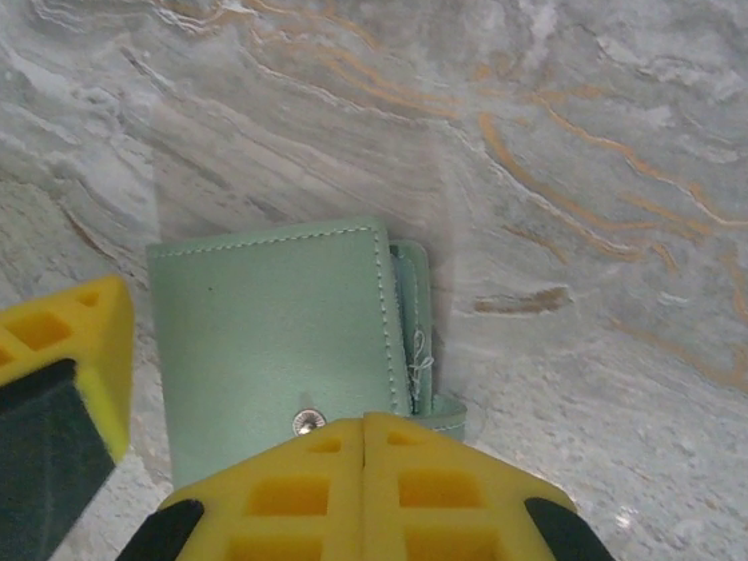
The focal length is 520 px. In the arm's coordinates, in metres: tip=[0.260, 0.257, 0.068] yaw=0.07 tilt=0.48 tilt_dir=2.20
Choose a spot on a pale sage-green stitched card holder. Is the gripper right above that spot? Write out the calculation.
Pale sage-green stitched card holder: at (275, 338)
Going straight down, the gripper lands at: (409, 370)
Offset right in the picture ≈ -0.036 m
Offset up in the picture ≈ 0.009 m
Picture right, in the arm's axes = (cos(yaw), sin(yaw)) = (cos(0.07), sin(0.07)) = (0.998, 0.070)
Picture up, in the arm's axes = (-sin(yaw), cos(yaw)) = (-0.070, 0.998)
Move = offset right × picture right + offset up × picture up = -0.036 × (0.998, 0.070) + 0.009 × (-0.070, 0.998) = (-0.037, 0.006) m
Goal = tip + move = (0.260, 0.257) + (-0.037, 0.006) = (0.223, 0.263) m
Length of the move = √((-0.037)² + 0.006²) = 0.037 m
Lined up (within 0.02 m)? 0.037 ≥ 0.02, so no
